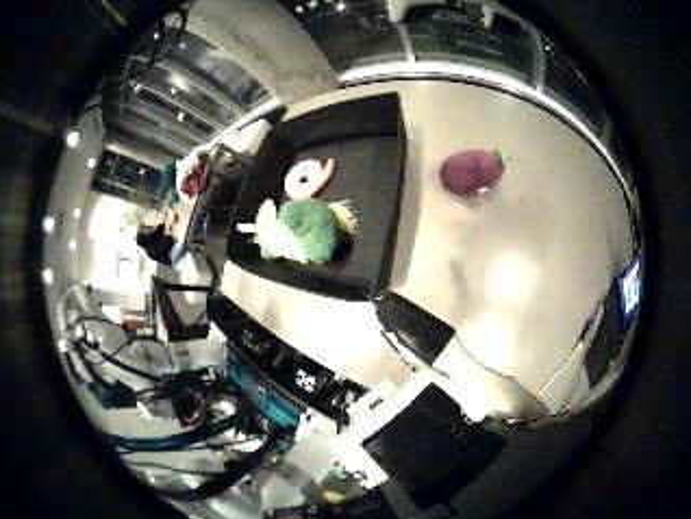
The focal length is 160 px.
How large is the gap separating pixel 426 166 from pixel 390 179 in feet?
0.310

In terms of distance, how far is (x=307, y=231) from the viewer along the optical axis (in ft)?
0.986

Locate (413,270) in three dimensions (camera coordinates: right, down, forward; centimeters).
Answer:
(13.5, 2.2, 31.0)

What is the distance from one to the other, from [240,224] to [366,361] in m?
0.427

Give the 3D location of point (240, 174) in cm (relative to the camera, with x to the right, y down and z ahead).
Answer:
(-152.7, -122.9, 194.0)

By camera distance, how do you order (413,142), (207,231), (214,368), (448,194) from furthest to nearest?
(207,231)
(214,368)
(413,142)
(448,194)

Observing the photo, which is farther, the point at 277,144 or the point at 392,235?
the point at 277,144

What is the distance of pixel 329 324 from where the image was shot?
366mm

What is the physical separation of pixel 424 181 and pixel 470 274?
0.718 ft

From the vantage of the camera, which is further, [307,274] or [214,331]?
[214,331]

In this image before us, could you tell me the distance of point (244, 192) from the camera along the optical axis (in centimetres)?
36.7

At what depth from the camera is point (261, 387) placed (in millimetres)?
344

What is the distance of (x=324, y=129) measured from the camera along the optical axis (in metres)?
0.368

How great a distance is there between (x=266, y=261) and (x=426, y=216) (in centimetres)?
42.8

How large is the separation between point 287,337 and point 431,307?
36.5 cm

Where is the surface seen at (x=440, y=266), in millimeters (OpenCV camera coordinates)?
(182, 13, 290)

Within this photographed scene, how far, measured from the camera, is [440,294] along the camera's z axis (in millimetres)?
283

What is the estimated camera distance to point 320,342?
0.368 meters

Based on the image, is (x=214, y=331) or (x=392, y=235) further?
(x=214, y=331)

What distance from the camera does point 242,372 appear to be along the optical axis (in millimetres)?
388

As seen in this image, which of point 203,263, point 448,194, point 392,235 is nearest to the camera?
point 392,235

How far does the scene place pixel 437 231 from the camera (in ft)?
0.983

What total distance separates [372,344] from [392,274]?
0.152m
